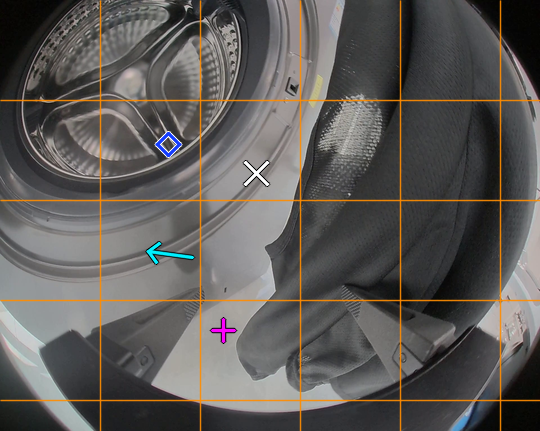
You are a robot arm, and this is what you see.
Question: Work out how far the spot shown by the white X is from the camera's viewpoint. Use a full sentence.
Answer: The camera is separated from the spot shown by the white X by 0.21 metres.

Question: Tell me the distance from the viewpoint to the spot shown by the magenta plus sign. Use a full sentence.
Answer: The scene depth at the spot shown by the magenta plus sign is 0.28 metres.

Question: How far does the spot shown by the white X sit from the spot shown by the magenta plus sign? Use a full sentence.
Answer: Measured point to point, the spot shown by the magenta plus sign and the spot shown by the white X are 0.35 metres apart.

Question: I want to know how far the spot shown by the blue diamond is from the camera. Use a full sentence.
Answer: The distance between the camera and the spot shown by the blue diamond comes out to 0.32 metres.

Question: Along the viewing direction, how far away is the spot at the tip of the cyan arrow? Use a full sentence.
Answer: The camera is separated from the spot at the tip of the cyan arrow by 0.14 metres.

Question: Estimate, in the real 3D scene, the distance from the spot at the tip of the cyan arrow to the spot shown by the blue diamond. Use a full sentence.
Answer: Going straight from the spot at the tip of the cyan arrow to the spot shown by the blue diamond covers 0.32 metres.

